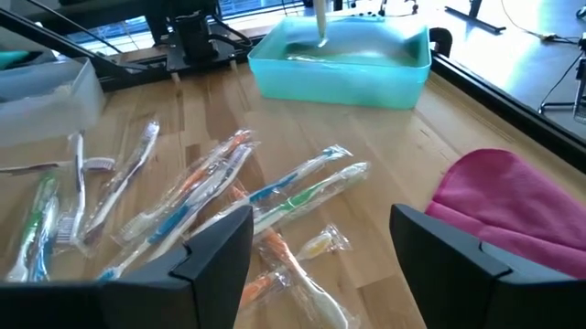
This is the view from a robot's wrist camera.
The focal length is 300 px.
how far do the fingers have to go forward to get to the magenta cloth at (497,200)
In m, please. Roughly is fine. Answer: 0.16 meters
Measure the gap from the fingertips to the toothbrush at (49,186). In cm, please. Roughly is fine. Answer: 39 centimeters
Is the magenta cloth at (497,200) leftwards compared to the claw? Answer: No
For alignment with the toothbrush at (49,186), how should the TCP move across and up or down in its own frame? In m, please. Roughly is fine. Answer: 0.31 meters to the left; 0.09 meters down
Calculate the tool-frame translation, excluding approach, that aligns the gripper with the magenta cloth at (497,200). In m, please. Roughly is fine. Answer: 0.18 meters to the right; 0.08 meters down
